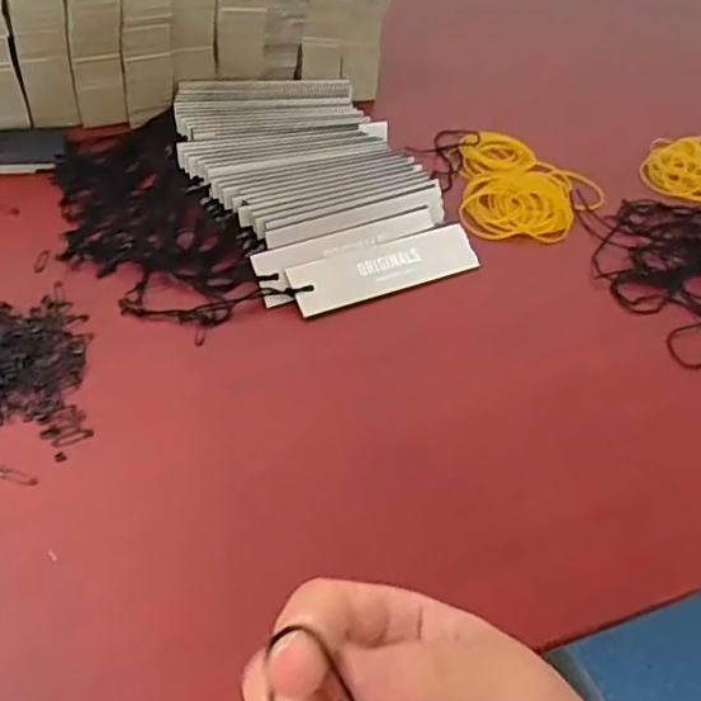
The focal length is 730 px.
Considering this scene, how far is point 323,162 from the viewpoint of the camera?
469 millimetres

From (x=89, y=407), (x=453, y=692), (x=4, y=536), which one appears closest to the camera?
(x=453, y=692)

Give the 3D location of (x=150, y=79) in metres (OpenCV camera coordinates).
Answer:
(-0.142, -0.193, 0.511)

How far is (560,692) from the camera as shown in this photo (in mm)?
208

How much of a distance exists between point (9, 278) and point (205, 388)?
0.139 metres

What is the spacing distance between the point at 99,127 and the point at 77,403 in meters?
0.254

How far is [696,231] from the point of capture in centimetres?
53.6

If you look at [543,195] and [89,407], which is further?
[543,195]

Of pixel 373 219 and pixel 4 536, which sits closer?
pixel 4 536

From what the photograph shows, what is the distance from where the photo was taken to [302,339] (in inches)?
16.41

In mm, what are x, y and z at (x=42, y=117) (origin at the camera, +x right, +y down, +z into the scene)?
(-218, -165, 508)

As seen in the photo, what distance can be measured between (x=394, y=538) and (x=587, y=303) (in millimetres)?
204

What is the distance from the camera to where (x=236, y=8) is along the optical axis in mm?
501

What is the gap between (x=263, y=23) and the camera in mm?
510

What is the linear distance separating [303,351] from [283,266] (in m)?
0.054

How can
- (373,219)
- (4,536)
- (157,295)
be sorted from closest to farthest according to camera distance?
1. (4,536)
2. (157,295)
3. (373,219)

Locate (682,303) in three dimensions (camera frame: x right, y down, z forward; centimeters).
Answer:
(21.5, -3.0, 47.4)

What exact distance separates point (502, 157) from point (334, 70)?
149 millimetres

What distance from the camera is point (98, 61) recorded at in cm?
49.3

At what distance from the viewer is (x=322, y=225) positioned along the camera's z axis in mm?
443

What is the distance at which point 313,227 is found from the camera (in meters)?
0.441

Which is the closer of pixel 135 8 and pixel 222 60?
pixel 135 8

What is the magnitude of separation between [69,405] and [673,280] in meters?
0.387
